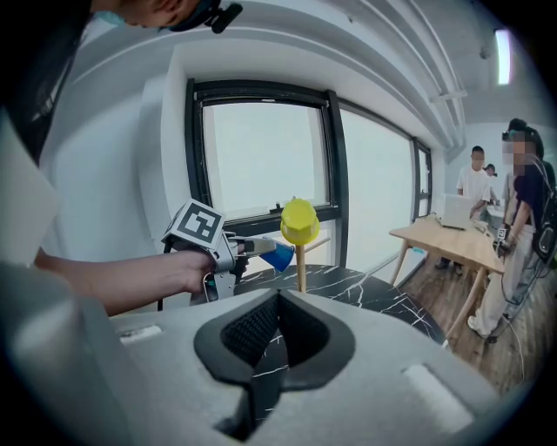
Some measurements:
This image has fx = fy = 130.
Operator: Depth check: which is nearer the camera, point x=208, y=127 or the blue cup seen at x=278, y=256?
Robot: The blue cup seen at x=278, y=256
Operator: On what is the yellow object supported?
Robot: On an upright wooden rod.
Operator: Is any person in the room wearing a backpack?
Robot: Yes, one person is.
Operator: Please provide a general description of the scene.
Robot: The photo shows a bright room with white walls, dark-framed windows and a wooden floor, seen through a wide-angle lens. In the foreground, an arm holds a gripper device bearing a black-and-white marker and a blue object, near a yellow object above a dark, marble-patterned table. On the right, several people stand around a light wooden table.
